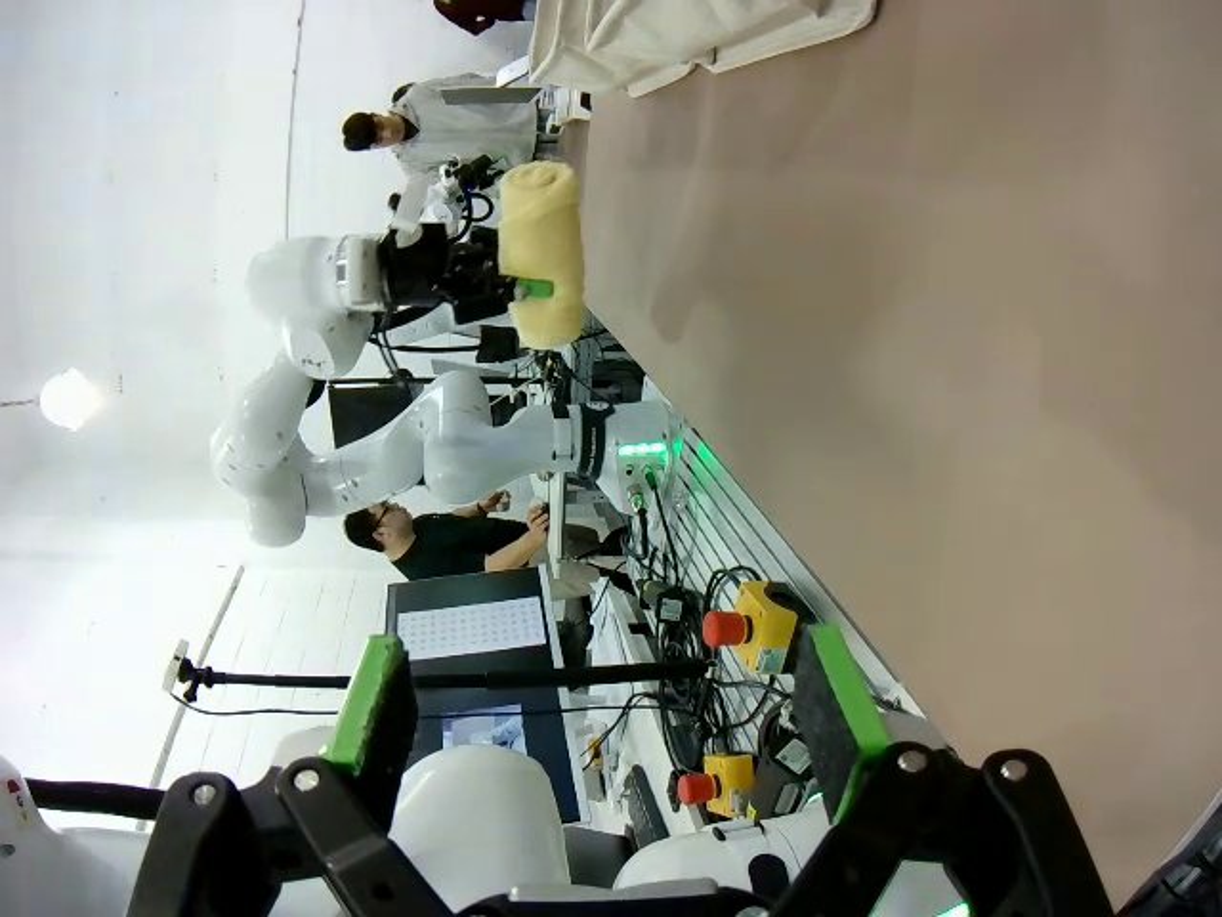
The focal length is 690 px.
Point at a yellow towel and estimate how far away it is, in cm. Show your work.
Position in the image: (541, 239)
Endpoints: (497, 256), (581, 253)
Apparent size = sqrt((581 - 497)**2 + (256 - 253)**2) = 84 px
Actual size ~ 8.7 cm
Depth = focal length * actual size / apparent size = 690 * 8.7 / 84 = 71.5 cm
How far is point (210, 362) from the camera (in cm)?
503.6
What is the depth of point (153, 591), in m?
4.074
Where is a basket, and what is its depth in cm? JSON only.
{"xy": [697, 39], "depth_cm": 40.5}
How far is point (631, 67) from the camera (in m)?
0.606
